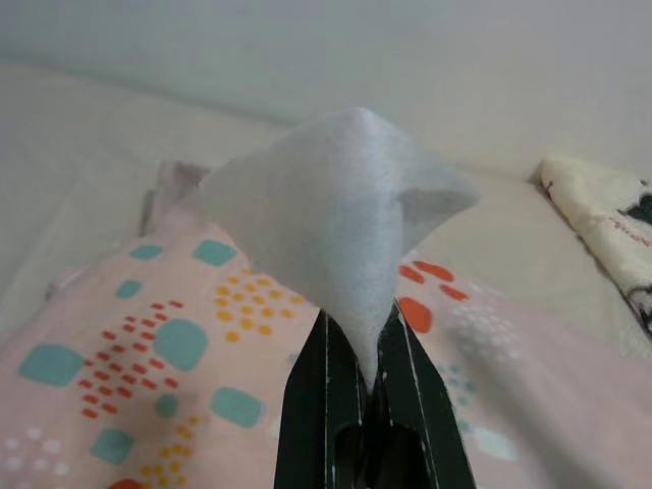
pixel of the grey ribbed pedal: Not in view.
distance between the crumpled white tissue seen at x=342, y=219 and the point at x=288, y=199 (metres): 0.014
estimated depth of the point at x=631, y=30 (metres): 0.796
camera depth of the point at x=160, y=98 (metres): 0.825
